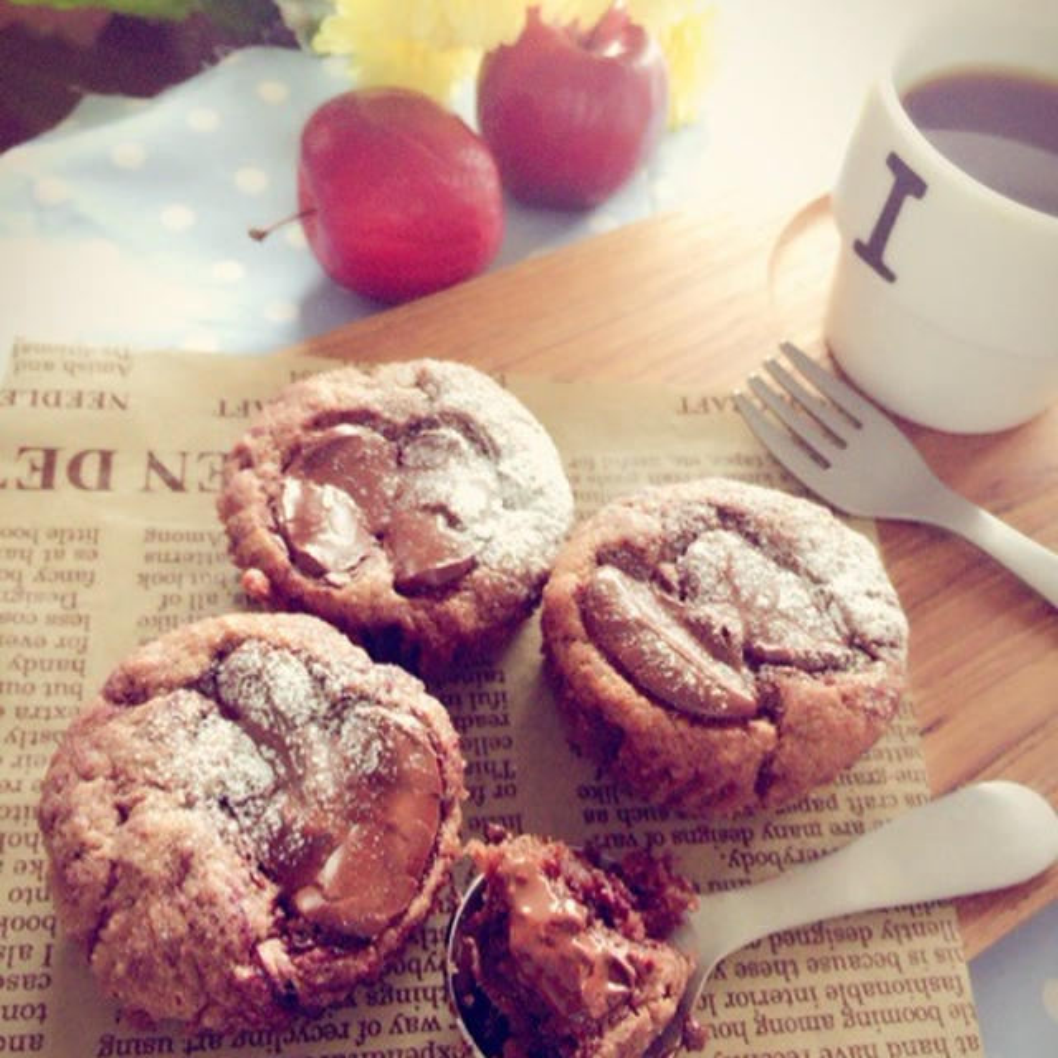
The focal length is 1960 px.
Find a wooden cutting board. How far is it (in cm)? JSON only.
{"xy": [716, 344], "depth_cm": 38.7}
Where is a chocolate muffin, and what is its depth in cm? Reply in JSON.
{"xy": [250, 820], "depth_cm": 29.8}
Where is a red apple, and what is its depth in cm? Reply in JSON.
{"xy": [397, 194], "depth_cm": 37.2}
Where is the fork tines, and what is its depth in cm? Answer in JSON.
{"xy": [800, 412], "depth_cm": 37.7}
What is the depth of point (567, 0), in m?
0.386
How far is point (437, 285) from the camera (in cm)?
38.9
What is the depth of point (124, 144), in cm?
41.5
